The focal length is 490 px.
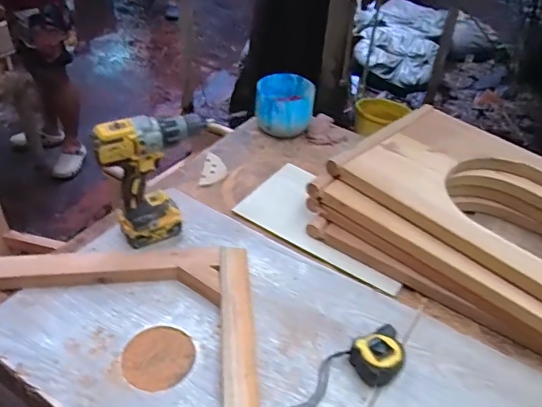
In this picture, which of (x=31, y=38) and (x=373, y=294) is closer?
(x=373, y=294)

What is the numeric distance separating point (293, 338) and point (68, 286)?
1.404 ft

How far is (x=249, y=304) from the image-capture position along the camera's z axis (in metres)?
0.869

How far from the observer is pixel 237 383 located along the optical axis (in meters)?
0.741

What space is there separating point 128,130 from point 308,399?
21.11 inches

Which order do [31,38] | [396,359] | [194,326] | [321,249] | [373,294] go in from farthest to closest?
[31,38], [321,249], [373,294], [194,326], [396,359]

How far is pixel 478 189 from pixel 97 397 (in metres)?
0.894

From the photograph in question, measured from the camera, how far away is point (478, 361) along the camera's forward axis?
82.4 cm

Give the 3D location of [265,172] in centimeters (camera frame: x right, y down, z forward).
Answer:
(-1.4, -7.8, 122.2)

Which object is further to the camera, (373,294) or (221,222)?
(221,222)

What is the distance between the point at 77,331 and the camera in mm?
837

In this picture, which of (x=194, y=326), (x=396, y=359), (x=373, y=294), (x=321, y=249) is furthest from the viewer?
(x=321, y=249)

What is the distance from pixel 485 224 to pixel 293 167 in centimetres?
47.5

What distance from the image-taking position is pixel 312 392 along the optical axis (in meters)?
0.770

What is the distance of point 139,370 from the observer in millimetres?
787

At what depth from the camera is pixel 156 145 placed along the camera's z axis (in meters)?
0.892

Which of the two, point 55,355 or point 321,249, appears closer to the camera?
point 55,355

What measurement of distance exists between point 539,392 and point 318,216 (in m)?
0.509

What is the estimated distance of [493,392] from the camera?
784 mm

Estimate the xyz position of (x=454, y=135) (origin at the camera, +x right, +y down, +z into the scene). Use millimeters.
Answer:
(427, -159, 1144)

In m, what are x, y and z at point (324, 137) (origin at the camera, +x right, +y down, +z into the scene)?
(0.152, -0.186, 1.386)

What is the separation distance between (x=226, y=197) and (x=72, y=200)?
69.56 inches

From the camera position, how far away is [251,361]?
2.552ft
